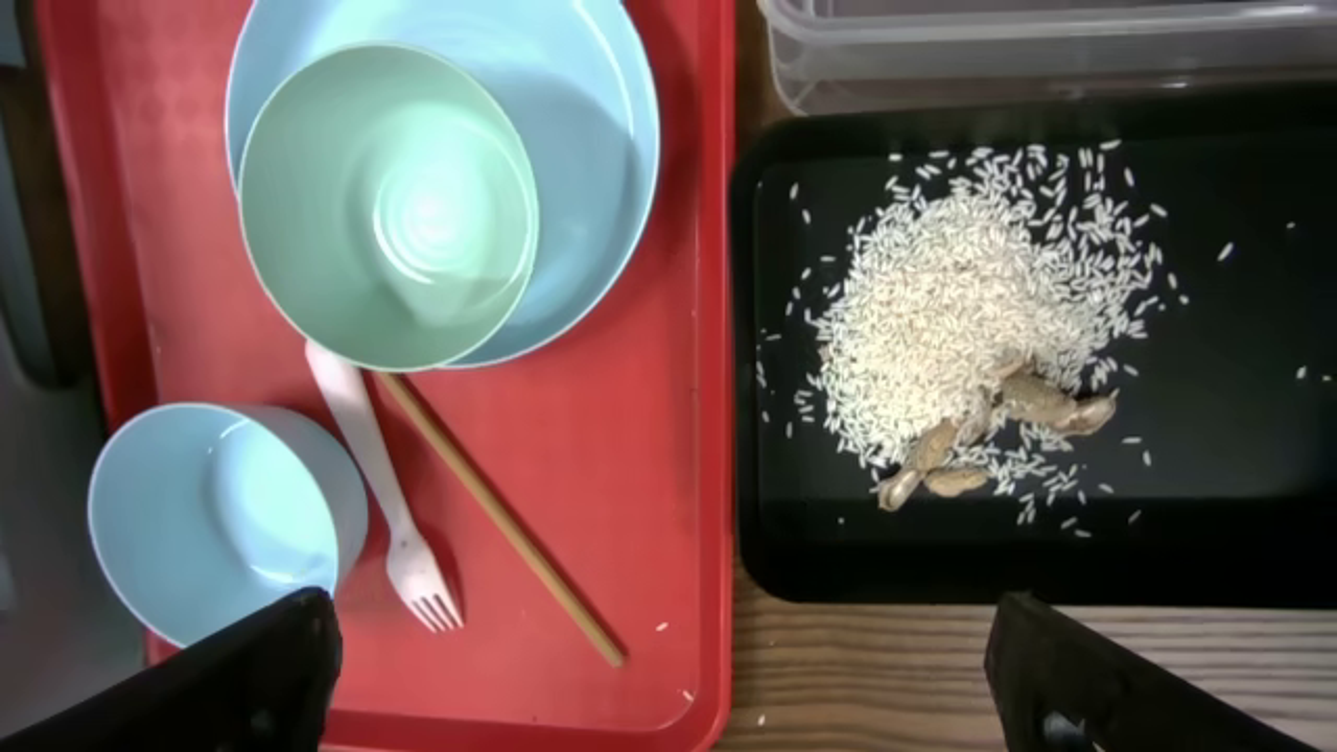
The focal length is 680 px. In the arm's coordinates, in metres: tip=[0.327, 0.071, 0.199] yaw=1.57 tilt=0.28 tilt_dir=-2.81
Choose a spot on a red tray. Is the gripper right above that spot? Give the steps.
Red tray: at (700, 418)
Spot straight below the gripper: (708, 377)
Error right in the image ~ -0.003 m
Error up in the image ~ -0.019 m
Image right, in the arm's axes = (cos(yaw), sin(yaw)) = (cos(1.57), sin(1.57)) = (0.001, 1.000)
Image up, in the arm's axes = (-sin(yaw), cos(yaw)) = (-1.000, 0.001)
Move = error right * image right + error up * image up = -0.003 * (0.001, 1.000) + (-0.019) * (-1.000, 0.001) = (0.019, -0.003) m
Target = tip + move = (0.327, 0.071) + (0.019, -0.003) = (0.346, 0.068) m
Length of the move = sqrt(0.019**2 + (-0.003)**2) = 0.019 m
Lined up (within 0.02 m)? 0.019 < 0.02, so yes
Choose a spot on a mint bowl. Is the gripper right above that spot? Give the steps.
Mint bowl: at (385, 207)
Spot straight below the gripper: (708, 377)
Error right in the image ~ -0.144 m
Error up in the image ~ 0.073 m
Image right, in the arm's axes = (cos(yaw), sin(yaw)) = (cos(1.57), sin(1.57)) = (0.001, 1.000)
Image up, in the arm's axes = (-sin(yaw), cos(yaw)) = (-1.000, 0.001)
Move = error right * image right + error up * image up = -0.144 * (0.001, 1.000) + 0.073 * (-1.000, 0.001) = (-0.073, -0.144) m
Target = tip + move = (0.327, 0.071) + (-0.073, -0.144) = (0.254, -0.073) m
Length of the move = sqrt((-0.073)**2 + (-0.144)**2) = 0.161 m
Lined up (within 0.02 m)? 0.161 >= 0.02, so no
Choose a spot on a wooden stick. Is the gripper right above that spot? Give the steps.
Wooden stick: at (506, 529)
Spot straight below the gripper: (708, 377)
Error right in the image ~ -0.095 m
Error up in the image ~ -0.075 m
Image right, in the arm's axes = (cos(yaw), sin(yaw)) = (cos(1.57), sin(1.57)) = (0.001, 1.000)
Image up, in the arm's axes = (-sin(yaw), cos(yaw)) = (-1.000, 0.001)
Move = error right * image right + error up * image up = -0.095 * (0.001, 1.000) + (-0.075) * (-1.000, 0.001) = (0.075, -0.095) m
Target = tip + move = (0.327, 0.071) + (0.075, -0.095) = (0.402, -0.024) m
Length of the move = sqrt(0.075**2 + (-0.095)**2) = 0.121 m
Lined up (within 0.02 m)? 0.121 >= 0.02, so no
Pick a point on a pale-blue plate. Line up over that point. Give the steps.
Pale-blue plate: at (606, 126)
Spot straight below the gripper: (708, 377)
Error right in the image ~ -0.043 m
Error up in the image ~ 0.105 m
Image right, in the arm's axes = (cos(yaw), sin(yaw)) = (cos(1.57), sin(1.57)) = (0.001, 1.000)
Image up, in the arm's axes = (-sin(yaw), cos(yaw)) = (-1.000, 0.001)
Move = error right * image right + error up * image up = -0.043 * (0.001, 1.000) + 0.105 * (-1.000, 0.001) = (-0.105, -0.043) m
Target = tip + move = (0.327, 0.071) + (-0.105, -0.043) = (0.222, 0.028) m
Length of the move = sqrt((-0.105)**2 + (-0.043)**2) = 0.113 m
Already lined up (within 0.02 m)? 0.113 >= 0.02, so no
